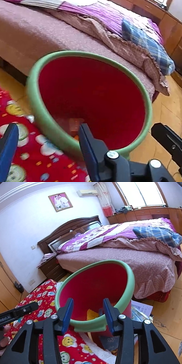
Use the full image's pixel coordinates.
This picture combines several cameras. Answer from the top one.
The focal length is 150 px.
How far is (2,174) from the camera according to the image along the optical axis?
0.061 meters

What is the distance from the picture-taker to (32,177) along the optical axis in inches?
5.75

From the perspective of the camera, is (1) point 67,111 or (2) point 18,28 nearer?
(1) point 67,111

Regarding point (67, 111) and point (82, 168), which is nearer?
point (82, 168)

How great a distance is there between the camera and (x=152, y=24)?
168.4 cm

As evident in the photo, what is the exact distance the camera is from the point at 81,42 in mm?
665

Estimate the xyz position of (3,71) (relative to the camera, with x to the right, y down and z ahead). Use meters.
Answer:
(-0.599, -0.139, 0.911)

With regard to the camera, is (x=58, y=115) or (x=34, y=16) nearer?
(x=58, y=115)

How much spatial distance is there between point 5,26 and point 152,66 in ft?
2.557

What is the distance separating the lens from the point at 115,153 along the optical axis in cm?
8.2

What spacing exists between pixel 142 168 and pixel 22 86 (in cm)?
94.2

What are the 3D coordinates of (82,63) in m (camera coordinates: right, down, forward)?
(-0.020, -0.065, 0.354)

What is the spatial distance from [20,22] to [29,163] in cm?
73.1

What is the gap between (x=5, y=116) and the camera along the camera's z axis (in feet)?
0.582

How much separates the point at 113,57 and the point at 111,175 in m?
0.626

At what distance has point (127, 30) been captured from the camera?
0.653m

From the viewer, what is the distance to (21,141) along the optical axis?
0.165 m
